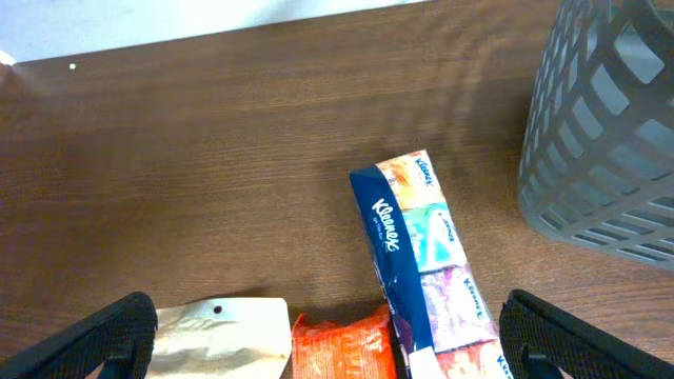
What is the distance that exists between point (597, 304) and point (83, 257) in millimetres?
504

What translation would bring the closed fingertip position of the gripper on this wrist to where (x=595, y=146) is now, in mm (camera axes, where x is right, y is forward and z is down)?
(135, 81, -57)

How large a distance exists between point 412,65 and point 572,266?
0.28 metres

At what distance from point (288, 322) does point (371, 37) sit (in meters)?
0.36

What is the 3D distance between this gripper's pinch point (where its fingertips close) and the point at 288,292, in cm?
24.3

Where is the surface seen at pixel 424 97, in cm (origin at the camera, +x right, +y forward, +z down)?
(10.0, 39.5, -10.8)

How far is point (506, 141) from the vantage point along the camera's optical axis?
1.176 feet

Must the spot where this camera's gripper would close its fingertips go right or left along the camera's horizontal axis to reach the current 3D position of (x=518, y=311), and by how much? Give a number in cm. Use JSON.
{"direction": "right", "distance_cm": 4.9}

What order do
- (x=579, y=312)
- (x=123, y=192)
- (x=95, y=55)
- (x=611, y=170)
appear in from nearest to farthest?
(x=611, y=170), (x=579, y=312), (x=123, y=192), (x=95, y=55)

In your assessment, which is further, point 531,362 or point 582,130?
point 582,130

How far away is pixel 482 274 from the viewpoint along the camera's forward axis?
1.010 ft

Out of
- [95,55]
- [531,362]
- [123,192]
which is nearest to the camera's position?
[531,362]

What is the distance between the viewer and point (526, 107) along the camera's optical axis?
0.37 m

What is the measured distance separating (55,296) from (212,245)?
17.4cm

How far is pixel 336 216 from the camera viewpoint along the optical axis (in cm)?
35.0

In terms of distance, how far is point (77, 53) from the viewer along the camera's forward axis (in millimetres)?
511

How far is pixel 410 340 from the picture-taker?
0.25 meters

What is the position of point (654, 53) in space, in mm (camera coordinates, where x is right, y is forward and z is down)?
(118, 127, -52)

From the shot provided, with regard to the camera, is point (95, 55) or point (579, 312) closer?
point (579, 312)

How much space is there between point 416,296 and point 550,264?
143 millimetres

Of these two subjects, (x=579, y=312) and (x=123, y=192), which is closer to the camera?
(x=579, y=312)

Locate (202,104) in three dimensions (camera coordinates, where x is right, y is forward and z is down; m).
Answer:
(-0.174, 0.436, -0.110)

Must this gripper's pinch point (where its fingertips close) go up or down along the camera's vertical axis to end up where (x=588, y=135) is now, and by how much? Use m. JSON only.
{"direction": "up", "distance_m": 0.063}

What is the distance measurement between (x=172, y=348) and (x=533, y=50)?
497 mm

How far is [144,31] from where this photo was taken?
1.582 ft

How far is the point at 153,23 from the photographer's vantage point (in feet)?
1.55

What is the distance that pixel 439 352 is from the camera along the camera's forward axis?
23.7cm
